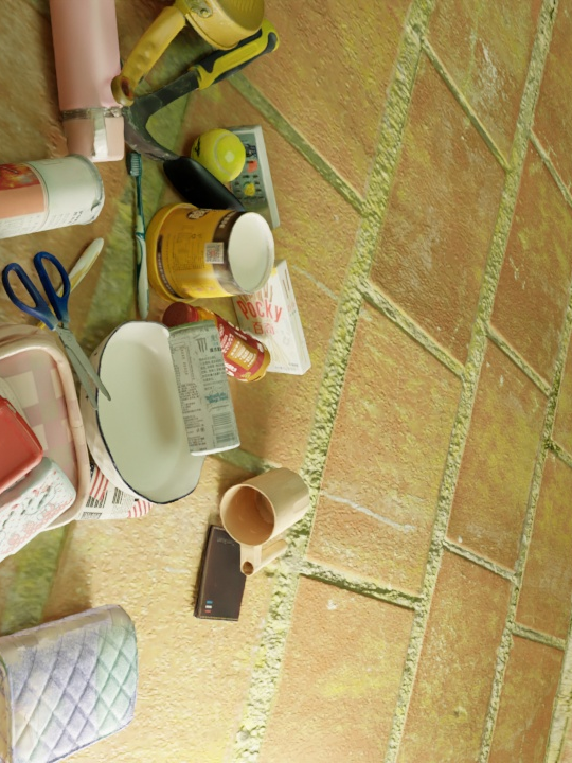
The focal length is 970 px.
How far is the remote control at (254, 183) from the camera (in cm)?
122.4
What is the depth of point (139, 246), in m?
1.091
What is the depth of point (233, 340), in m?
1.169
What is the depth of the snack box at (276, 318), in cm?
125.6
